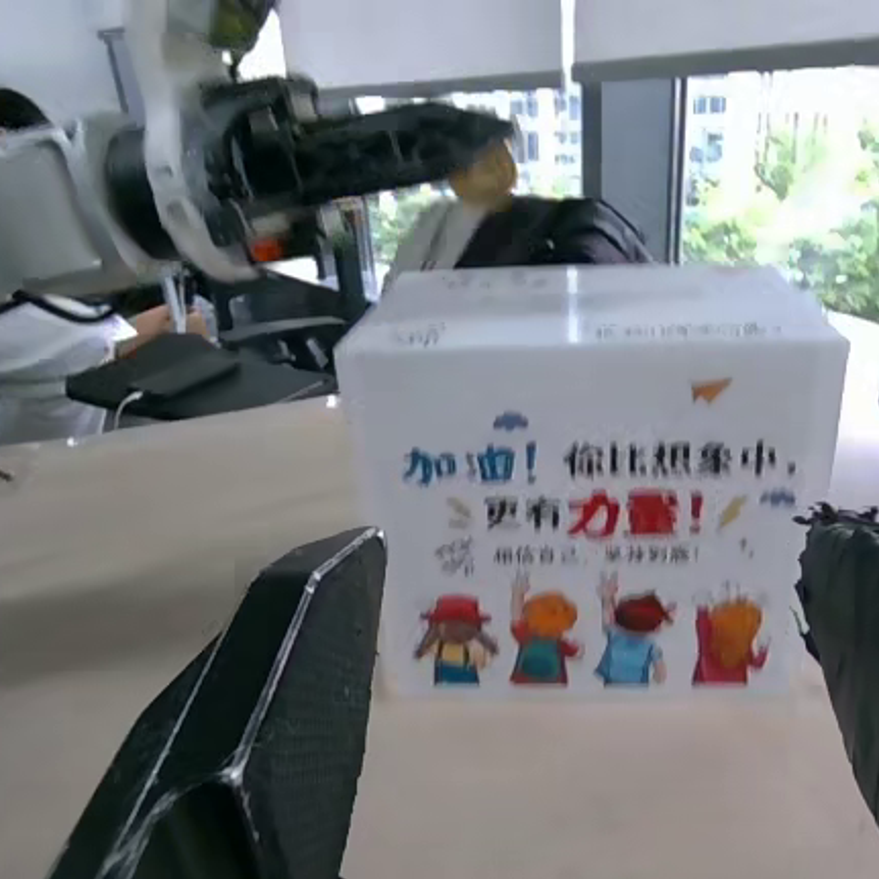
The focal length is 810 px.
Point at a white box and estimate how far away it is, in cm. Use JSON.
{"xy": [594, 447], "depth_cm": 26.2}
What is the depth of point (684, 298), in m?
0.288
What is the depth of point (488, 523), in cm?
27.7
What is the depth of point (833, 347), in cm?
24.3
